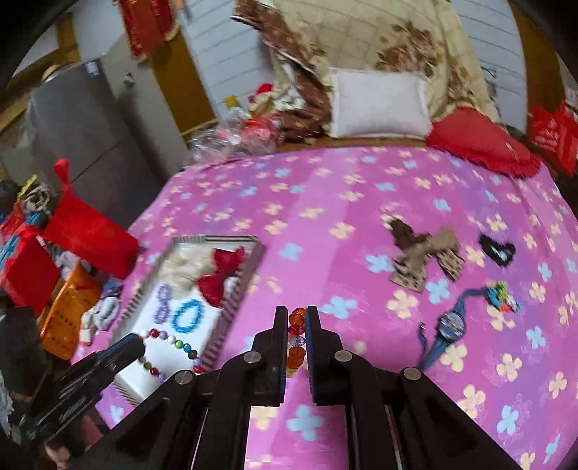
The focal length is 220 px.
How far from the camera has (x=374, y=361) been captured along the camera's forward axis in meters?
0.219

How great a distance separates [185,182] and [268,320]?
0.681 m

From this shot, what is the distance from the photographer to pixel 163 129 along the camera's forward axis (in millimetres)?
1213

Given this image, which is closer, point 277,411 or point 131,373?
point 277,411

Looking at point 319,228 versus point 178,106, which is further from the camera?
point 178,106

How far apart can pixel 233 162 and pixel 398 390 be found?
0.851 meters

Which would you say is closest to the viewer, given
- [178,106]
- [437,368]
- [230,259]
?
[437,368]

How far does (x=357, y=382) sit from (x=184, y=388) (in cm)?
5.7

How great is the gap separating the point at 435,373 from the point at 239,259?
31.9 cm

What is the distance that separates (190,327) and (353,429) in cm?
32.4

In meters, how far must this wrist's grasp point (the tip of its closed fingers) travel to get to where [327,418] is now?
0.154

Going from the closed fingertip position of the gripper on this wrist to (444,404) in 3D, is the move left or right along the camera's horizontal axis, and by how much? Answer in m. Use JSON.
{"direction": "right", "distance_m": 0.048}

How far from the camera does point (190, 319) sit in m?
0.325

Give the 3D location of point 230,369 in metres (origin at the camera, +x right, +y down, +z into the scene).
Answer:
(-0.022, 0.040, 0.070)

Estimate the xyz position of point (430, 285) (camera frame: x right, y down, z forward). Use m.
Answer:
(0.190, 0.040, 0.259)

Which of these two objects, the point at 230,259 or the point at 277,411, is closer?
the point at 277,411

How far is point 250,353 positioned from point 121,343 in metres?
0.152

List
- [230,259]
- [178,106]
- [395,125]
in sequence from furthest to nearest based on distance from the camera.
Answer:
[178,106], [395,125], [230,259]

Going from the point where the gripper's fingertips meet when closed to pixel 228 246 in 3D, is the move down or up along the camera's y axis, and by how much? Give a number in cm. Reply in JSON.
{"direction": "up", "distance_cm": 5.5}

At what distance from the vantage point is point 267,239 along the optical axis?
16.10 inches

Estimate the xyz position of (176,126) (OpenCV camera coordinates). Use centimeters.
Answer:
(-77.7, -87.9, 117.5)

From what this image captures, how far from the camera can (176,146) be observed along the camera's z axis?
1.323 meters

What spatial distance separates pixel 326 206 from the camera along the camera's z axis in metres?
0.433

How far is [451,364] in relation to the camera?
0.602 ft

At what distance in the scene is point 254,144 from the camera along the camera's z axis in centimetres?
81.1

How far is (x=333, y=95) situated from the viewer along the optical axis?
0.757 meters

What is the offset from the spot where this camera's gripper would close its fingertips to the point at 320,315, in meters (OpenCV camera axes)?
(0.037, 0.040, 0.151)
